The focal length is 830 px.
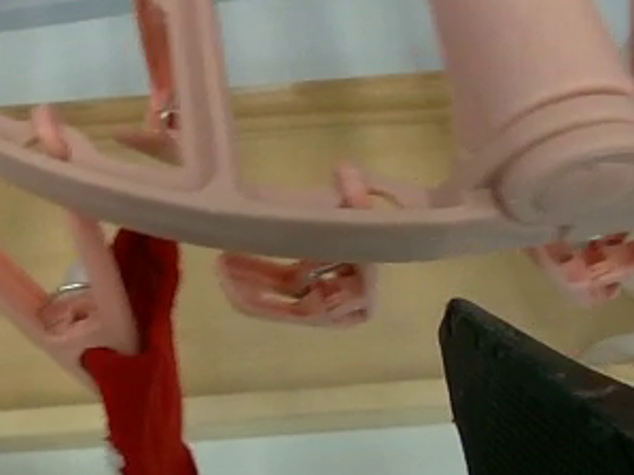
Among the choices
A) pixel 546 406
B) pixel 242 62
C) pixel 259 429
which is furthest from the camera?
pixel 242 62

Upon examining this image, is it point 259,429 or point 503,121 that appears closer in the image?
point 503,121

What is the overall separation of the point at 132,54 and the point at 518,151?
22.25 inches

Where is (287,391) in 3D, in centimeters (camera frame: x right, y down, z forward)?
(-1.9, 9.1, 49.8)

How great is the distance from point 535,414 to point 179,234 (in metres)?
0.067

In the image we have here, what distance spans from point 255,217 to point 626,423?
0.221 ft

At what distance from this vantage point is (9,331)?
54.7cm

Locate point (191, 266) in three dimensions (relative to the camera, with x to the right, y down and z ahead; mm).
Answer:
(-88, 20, 577)

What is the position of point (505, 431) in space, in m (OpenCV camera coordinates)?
(0.026, 0.027, 0.121)

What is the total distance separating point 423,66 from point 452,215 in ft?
1.786

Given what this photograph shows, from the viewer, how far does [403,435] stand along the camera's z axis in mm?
544

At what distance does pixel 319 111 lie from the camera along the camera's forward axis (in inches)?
23.93

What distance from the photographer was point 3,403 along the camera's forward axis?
1.727 feet

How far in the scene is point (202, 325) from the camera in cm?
55.9

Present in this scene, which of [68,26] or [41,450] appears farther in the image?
[68,26]

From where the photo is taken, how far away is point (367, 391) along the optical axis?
50.2 cm

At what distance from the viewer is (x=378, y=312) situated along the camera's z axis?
1.878 ft

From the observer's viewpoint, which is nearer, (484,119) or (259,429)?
(484,119)

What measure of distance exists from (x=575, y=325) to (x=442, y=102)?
0.587 ft

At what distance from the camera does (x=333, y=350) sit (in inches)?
22.01

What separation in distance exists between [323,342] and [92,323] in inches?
15.29

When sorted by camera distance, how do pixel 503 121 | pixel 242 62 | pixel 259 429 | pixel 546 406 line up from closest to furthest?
pixel 546 406 < pixel 503 121 < pixel 259 429 < pixel 242 62

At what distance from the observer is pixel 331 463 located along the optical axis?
53.2 centimetres
